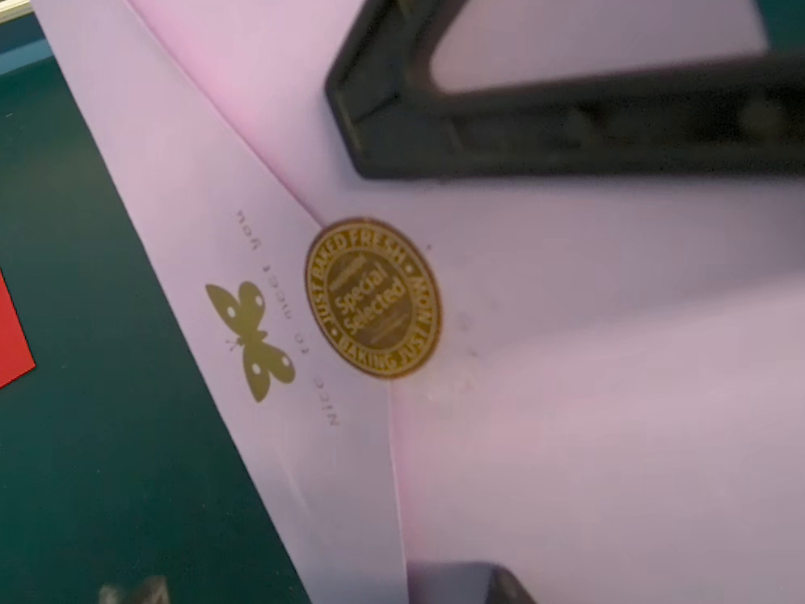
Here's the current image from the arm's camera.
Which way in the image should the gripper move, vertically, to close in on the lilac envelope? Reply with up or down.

up

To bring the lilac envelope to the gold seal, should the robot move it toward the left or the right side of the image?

left

